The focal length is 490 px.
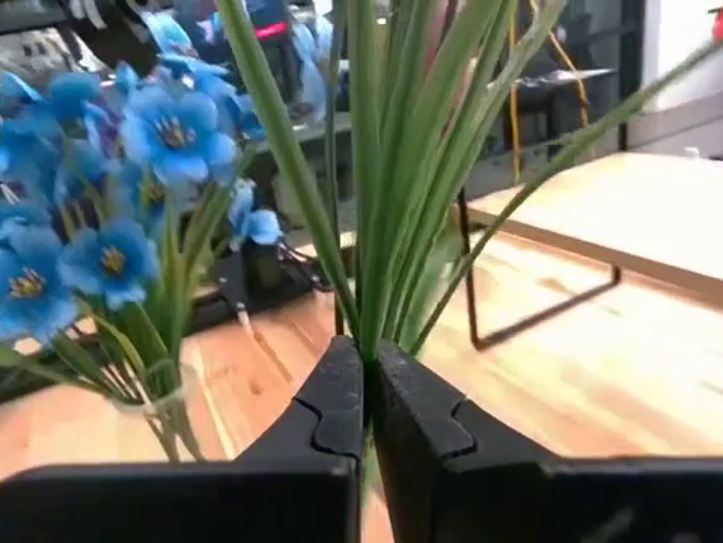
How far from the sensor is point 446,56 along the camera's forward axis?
0.095 metres

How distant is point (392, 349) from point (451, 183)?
0.127 feet

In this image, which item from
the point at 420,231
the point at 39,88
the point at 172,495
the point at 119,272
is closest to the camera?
the point at 172,495

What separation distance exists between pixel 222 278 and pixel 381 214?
24.21 inches

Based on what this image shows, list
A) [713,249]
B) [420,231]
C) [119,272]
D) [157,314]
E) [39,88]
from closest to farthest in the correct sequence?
[420,231] → [39,88] → [119,272] → [157,314] → [713,249]

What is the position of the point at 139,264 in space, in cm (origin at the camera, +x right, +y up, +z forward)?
(-8.1, 0.2, 17.2)

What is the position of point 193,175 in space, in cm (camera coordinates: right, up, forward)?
(-5.4, 3.1, 15.3)

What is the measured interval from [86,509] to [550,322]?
1.773 feet

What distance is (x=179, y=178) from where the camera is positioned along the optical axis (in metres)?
0.151

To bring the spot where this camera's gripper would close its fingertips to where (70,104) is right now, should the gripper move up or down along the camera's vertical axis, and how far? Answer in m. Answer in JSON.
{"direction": "up", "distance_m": 0.068}

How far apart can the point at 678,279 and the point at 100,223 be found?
29.6 centimetres

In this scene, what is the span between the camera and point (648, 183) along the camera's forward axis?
41.1cm

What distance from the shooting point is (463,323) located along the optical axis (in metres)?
0.549

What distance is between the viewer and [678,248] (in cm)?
30.0

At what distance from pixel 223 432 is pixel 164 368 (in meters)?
0.234

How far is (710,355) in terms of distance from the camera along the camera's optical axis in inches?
17.38

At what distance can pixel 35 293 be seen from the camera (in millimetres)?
142

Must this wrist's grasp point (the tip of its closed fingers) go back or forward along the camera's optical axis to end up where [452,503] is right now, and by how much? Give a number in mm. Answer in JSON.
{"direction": "back", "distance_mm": 54}

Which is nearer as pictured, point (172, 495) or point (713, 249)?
point (172, 495)

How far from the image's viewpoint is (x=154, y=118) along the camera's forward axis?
15.0 cm

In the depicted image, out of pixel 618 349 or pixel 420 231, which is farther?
pixel 618 349

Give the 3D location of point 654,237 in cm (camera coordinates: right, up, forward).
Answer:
(18.3, 2.1, 31.8)

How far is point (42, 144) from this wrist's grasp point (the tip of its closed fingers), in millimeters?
120

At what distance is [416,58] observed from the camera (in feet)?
0.309

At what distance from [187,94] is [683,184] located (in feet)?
1.273

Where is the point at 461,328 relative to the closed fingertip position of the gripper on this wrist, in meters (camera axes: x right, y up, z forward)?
(0.105, -0.043, 0.431)

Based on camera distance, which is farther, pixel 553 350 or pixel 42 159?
pixel 553 350
